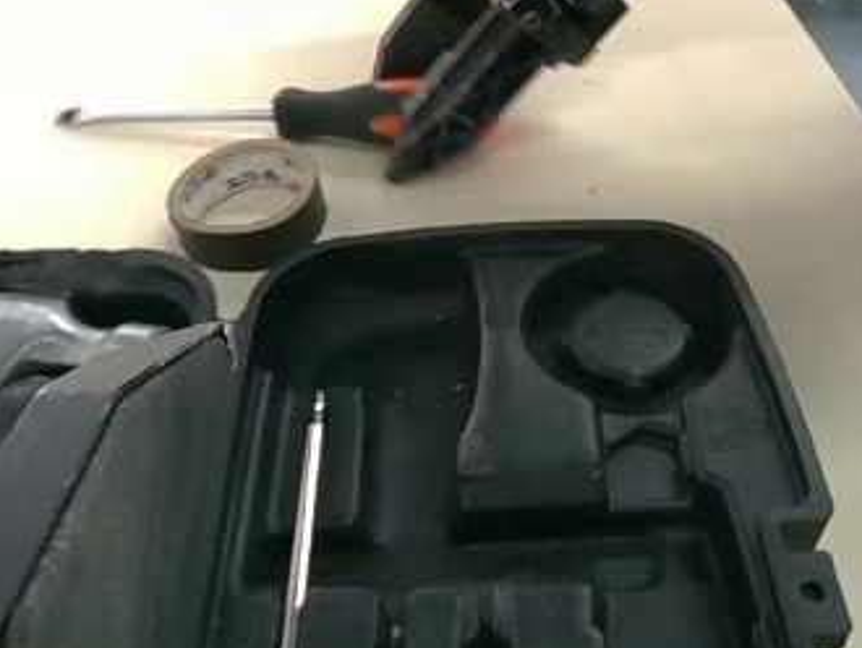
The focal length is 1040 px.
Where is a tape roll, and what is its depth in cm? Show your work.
Position in the image: (244, 202)
Opposite edges: (178, 241), (316, 172)
Size in pixels = √((316 − 178)² + (241 − 172)²) = 154 px
Actual size ≈ 5.2 cm
Depth = focal length × actual size / size in pixels = 1040 × 5.2 / 154 = 35.1 cm
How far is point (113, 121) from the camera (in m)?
0.410
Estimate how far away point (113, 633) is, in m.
0.071
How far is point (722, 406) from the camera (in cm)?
25.5
